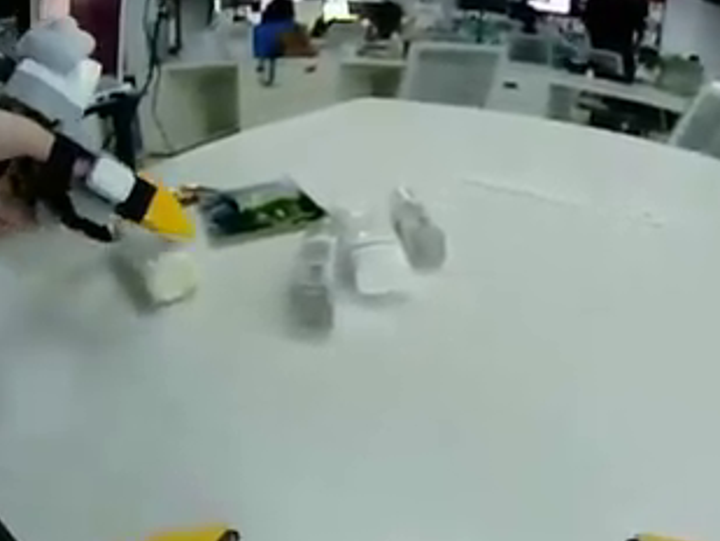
Q: What's the z-distance of the spot at pixel x=287, y=155 from the camera?
(a) 162.1 cm
(b) 74.2 cm
A: (b)
Q: How long would a straight line from the spot at pixel x=704, y=138 to the spot at pixel x=287, y=155 be?
(a) 83.6 cm
(b) 175.3 cm
(c) 367.7 cm
A: (b)
Q: Between the spot at pixel x=392, y=486 and the spot at pixel x=667, y=40, which is at greater depth?
(a) the spot at pixel x=392, y=486
(b) the spot at pixel x=667, y=40
A: (b)
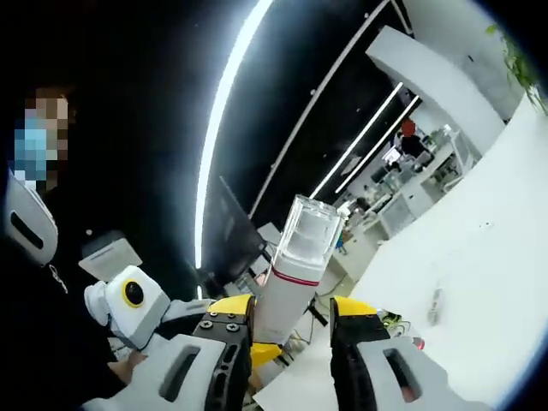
Q: What's the z-distance of the spot at pixel x=160, y=95 from the camera?
(a) 81.3 cm
(b) 36.0 cm
(c) 54.1 cm
(d) 122.2 cm
A: (d)
Q: How long would a straight line from the spot at pixel x=381, y=286 to the spot at pixel x=397, y=208 be?
(a) 41.4 cm
(b) 75.4 cm
(c) 137.6 cm
(d) 22.7 cm
A: (c)
Q: Between the spot at pixel x=152, y=206 and the spot at pixel x=312, y=265, which is at greater depth?
(a) the spot at pixel x=312, y=265
(b) the spot at pixel x=152, y=206
A: (b)
